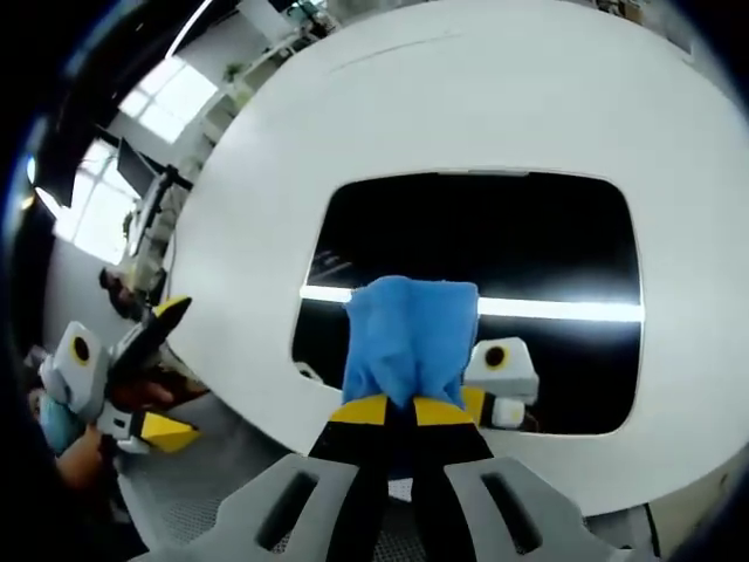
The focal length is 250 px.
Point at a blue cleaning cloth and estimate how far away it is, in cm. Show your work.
Location: (412, 336)
Opposite edges: (350, 340), (472, 344)
Span in the image = √((472 - 350)² + (344 - 340)²) = 122 px
Physical span ≈ 5.9 cm
Depth = focal length × physical span / span in the image = 250 × 5.9 / 122 = 12.1 cm
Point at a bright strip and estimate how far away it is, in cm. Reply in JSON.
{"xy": [489, 307], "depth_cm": 12.8}
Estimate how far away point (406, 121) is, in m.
0.205
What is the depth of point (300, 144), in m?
0.275
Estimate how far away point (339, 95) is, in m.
0.285
